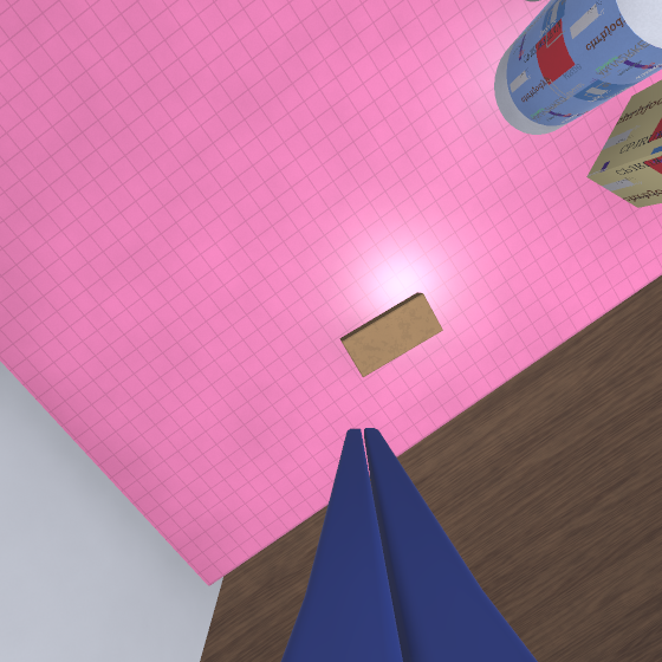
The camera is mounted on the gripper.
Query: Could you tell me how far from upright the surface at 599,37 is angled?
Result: 0°.
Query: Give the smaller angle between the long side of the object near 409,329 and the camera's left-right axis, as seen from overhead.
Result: 31°.
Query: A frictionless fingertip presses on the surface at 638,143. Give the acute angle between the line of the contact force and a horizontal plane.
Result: 0°.
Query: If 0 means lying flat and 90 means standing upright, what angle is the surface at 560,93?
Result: 90°.
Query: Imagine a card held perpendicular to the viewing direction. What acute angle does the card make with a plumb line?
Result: 80°.
